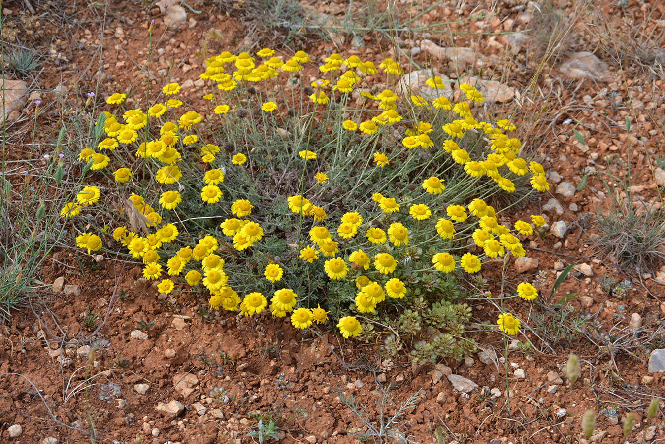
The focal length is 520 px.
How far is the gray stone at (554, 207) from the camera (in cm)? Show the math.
Edges: (543, 205), (563, 211)
True span ≈ 15.7 cm
Span in pixels = √((563 - 543)² + (211 - 205)²) = 21 px
Depth = focal length × true span / span in pixels = 520 × 15.7 / 21 = 388.8 cm
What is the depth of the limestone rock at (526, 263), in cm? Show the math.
Edges: (514, 266), (538, 261)
True span ≈ 16.0 cm
Span in pixels = √((538 - 514)² + (266 - 261)²) = 25 px
Depth = focal length × true span / span in pixels = 520 × 16.0 / 25 = 332.8 cm
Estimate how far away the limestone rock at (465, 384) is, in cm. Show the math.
Edges: (447, 376), (474, 389)
True span ≈ 15.8 cm
Span in pixels = √((474 - 447)² + (389 - 376)²) = 30 px
Depth = focal length × true span / span in pixels = 520 × 15.8 / 30 = 273.9 cm
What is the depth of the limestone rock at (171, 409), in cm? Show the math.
Edges: (155, 408), (184, 408)
True span ≈ 13.7 cm
Span in pixels = 184 - 155 = 29 px
Depth = focal length × true span / span in pixels = 520 × 13.7 / 29 = 245.7 cm
